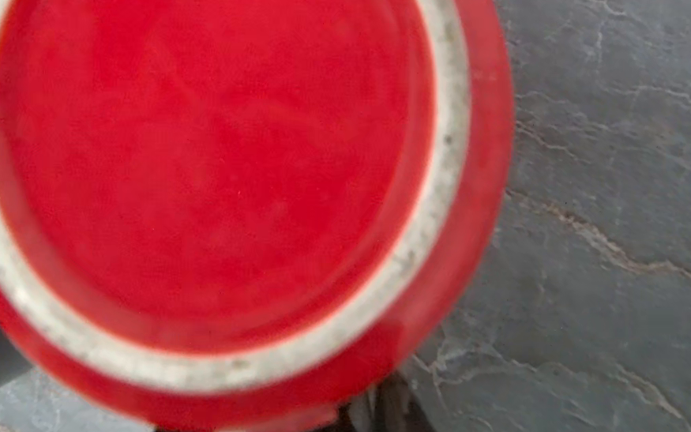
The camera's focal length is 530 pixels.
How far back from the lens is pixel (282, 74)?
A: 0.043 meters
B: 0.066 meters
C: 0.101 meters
B
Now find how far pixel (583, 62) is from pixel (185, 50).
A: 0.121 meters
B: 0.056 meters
A
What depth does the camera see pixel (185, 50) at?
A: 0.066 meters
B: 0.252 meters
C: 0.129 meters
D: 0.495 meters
A
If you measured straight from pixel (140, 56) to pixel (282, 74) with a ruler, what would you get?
0.019 meters
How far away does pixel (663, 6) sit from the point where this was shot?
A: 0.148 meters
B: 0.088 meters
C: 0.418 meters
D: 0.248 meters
A
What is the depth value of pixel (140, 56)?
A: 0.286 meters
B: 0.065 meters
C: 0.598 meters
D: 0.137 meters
B
